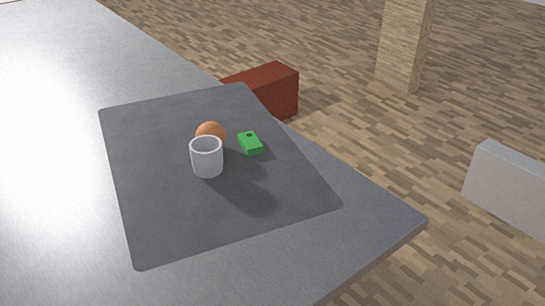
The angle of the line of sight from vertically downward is 54 deg.
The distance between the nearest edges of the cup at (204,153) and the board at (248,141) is 61 millimeters.
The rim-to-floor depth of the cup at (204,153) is 58 millimeters.
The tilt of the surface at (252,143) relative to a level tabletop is 1 deg.
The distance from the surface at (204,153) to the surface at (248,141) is 141 millimeters.
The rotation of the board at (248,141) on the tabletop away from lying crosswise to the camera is 67 deg.
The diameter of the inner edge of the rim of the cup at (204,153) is 56 millimeters.
